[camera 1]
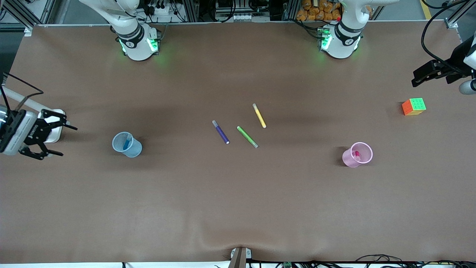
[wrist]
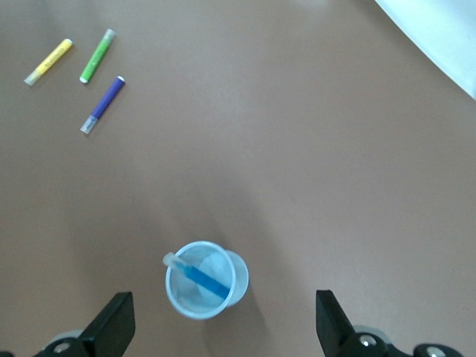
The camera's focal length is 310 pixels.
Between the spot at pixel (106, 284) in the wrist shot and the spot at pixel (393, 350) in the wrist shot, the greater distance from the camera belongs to the spot at pixel (106, 284) in the wrist shot.
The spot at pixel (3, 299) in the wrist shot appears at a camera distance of 52.8 cm.
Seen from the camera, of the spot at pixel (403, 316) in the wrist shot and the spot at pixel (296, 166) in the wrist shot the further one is the spot at pixel (296, 166) in the wrist shot.
